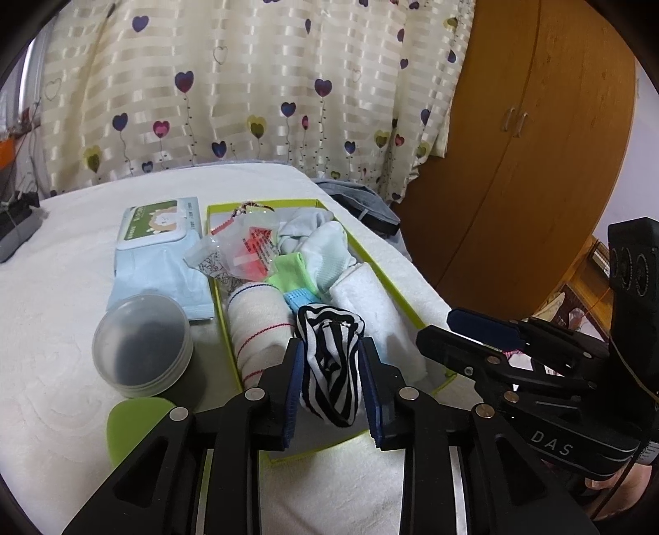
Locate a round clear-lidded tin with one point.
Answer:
(141, 346)

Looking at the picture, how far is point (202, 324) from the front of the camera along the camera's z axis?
0.191 m

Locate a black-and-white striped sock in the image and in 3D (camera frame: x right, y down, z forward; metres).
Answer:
(329,366), at (0.000, 0.046, 0.131)

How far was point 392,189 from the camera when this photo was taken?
967mm

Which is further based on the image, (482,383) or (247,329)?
(247,329)

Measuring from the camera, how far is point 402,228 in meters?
1.119

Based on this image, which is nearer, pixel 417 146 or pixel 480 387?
pixel 480 387

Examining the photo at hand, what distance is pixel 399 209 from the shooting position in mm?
1092

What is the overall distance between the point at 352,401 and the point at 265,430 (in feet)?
0.247

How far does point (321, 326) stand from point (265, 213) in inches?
3.42

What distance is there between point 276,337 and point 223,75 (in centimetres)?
64.9

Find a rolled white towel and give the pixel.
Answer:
[370, 304]

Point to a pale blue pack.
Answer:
(165, 279)

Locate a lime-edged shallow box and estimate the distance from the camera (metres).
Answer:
(406,306), 0.220 metres

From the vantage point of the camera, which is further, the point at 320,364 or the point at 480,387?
the point at 320,364

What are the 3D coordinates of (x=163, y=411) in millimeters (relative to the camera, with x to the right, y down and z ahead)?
(-79, 63, 90)

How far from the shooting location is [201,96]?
455 millimetres

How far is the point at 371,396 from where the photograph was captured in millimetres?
82

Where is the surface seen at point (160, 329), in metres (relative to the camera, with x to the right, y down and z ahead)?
(-0.098, 0.029, 0.123)

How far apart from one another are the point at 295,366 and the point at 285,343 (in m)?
0.050

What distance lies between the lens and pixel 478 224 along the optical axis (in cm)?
80.3

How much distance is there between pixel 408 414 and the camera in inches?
2.79
